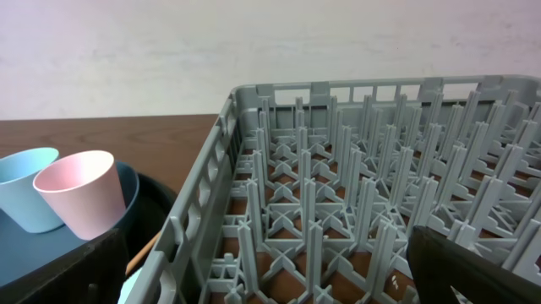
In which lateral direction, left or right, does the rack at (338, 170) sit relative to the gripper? Right.
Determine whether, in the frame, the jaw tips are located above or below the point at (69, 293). Above.
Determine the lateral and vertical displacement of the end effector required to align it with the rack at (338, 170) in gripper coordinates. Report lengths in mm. 97 millimetres to the right, 113 millimetres down.
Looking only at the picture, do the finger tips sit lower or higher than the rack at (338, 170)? Lower.
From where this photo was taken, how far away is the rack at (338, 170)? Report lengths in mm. Around 384 millimetres.
